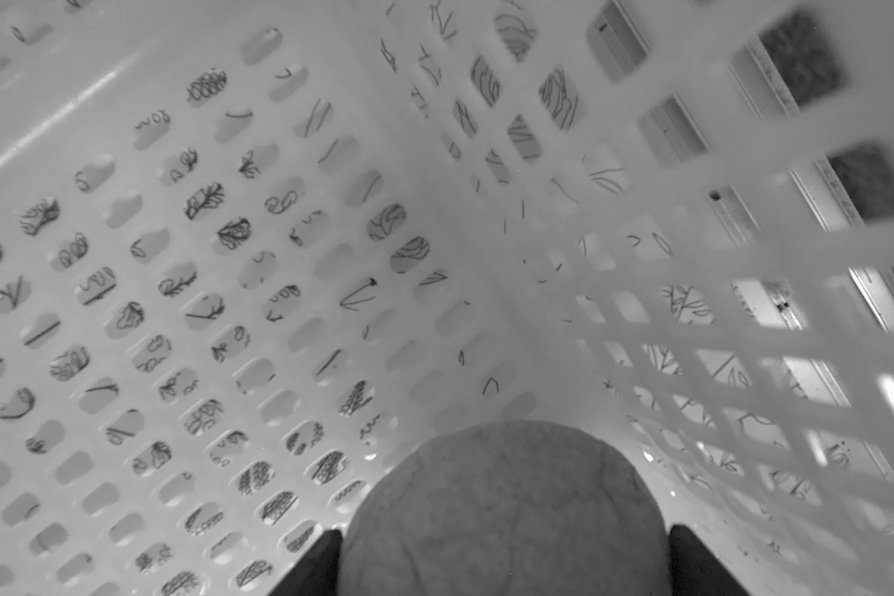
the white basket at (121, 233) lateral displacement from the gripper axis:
9.1 centimetres left
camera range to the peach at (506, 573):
7.5 centimetres
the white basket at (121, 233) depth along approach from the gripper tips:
4.1 centimetres
